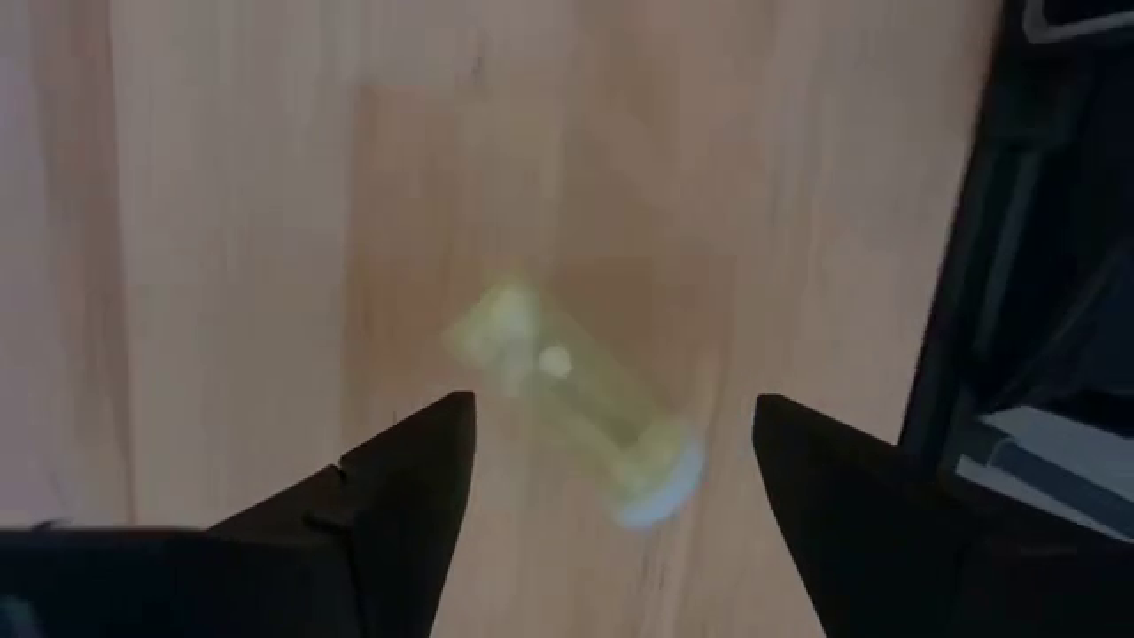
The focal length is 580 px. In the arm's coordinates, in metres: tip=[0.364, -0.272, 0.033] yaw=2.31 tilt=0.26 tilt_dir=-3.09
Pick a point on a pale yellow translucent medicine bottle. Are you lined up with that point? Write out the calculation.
Pale yellow translucent medicine bottle: at (518, 339)
Where the gripper would land: (585, 375)
Gap right in the picture ~ -0.017 m
Gap up in the picture ~ 0.010 m
Picture right, in the arm's axes = (cos(yaw), sin(yaw)) = (cos(2.31), sin(2.31)) = (-0.674, 0.739)
Picture up, in the arm's axes = (-sin(yaw), cos(yaw)) = (-0.739, -0.674)
Move = gap right * picture right + gap up * picture up = -0.017 * (-0.674, 0.739) + 0.010 * (-0.739, -0.674) = (0.004, -0.019) m
Target = tip + move = (0.364, -0.272) + (0.004, -0.019) = (0.368, -0.291) m
Length of the move = sqrt(0.004**2 + (-0.019)**2) = 0.019 m
Lined up (within 0.02 m)? 0.019 < 0.02, so yes
